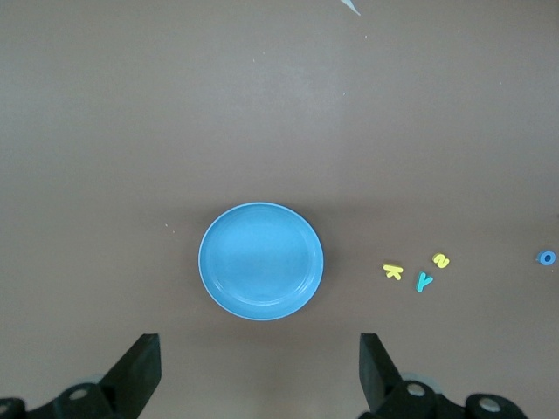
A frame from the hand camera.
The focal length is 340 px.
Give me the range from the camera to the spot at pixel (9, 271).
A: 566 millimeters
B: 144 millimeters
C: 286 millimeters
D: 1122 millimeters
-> A
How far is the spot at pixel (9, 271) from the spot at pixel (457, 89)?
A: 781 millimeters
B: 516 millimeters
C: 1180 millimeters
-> A
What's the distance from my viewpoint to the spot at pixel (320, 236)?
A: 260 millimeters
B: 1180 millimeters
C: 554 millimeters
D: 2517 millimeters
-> C
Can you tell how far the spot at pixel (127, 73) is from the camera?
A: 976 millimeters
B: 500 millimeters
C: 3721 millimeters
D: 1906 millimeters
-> B
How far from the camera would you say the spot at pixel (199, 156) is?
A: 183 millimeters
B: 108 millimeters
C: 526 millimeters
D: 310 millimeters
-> C
